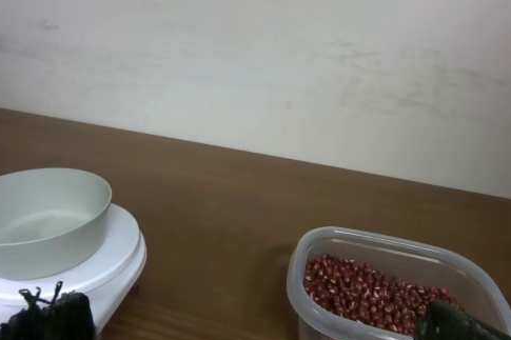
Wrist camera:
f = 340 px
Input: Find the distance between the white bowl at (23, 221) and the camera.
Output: 12.7 in
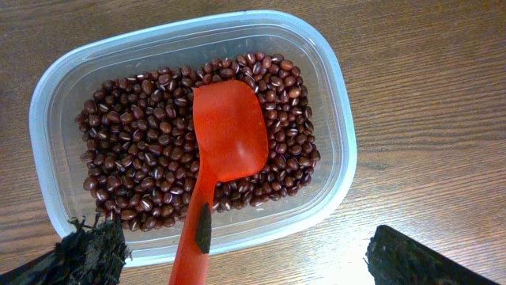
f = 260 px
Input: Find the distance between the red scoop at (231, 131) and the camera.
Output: 5.3 in
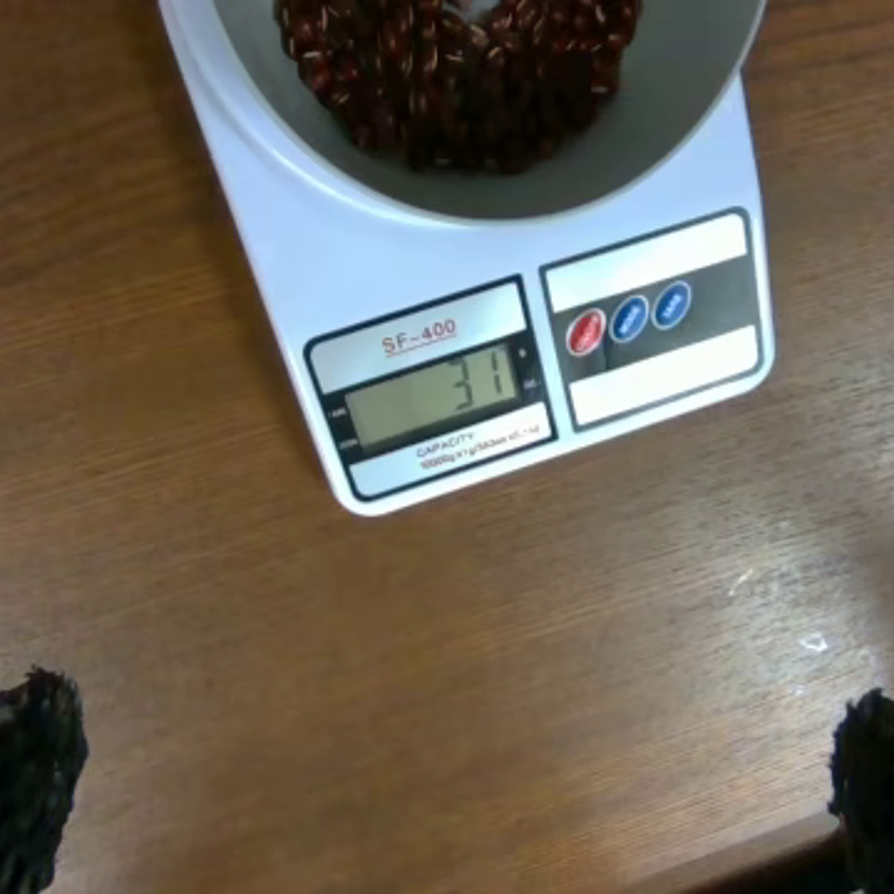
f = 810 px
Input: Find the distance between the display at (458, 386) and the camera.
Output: 9.8 in
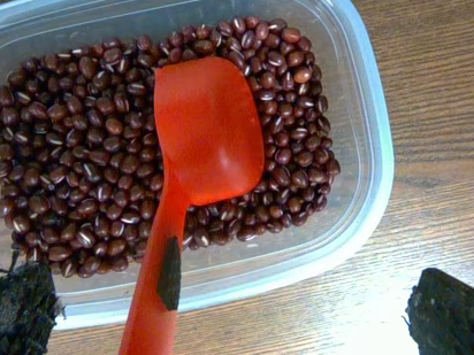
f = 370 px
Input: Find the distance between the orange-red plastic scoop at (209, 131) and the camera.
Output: 5.3 in
